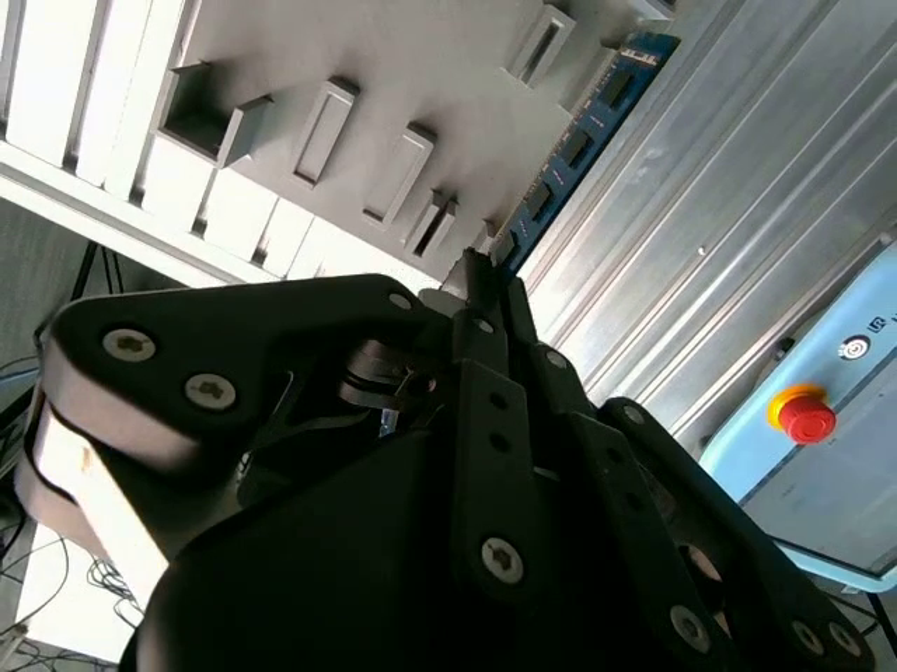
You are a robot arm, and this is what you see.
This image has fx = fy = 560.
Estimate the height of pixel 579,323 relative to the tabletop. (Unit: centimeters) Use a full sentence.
Relative to the tabletop, the height of pixel 579,323 is 0.0 centimeters.
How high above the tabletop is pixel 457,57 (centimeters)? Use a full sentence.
Pixel 457,57 is 0.0 centimeters above the tabletop.
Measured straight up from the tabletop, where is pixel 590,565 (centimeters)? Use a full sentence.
Relative to the tabletop, the height of pixel 590,565 is 26.9 centimeters.
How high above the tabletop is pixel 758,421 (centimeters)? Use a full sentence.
Measured up from the tabletop, pixel 758,421 is at 4.1 centimeters.
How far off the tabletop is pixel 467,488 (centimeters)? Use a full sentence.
Measured up from the tabletop, pixel 467,488 is at 26.7 centimeters.
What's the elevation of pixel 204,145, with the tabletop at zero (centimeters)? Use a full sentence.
Measured up from the tabletop, pixel 204,145 is at 2.8 centimeters.
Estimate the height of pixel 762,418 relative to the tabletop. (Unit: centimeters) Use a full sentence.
Relative to the tabletop, the height of pixel 762,418 is 4.1 centimeters.
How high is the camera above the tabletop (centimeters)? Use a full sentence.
The camera is 32.2 centimeters above the tabletop.
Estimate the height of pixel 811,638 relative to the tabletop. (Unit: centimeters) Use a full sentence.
Pixel 811,638 is 27.4 centimeters above the tabletop.
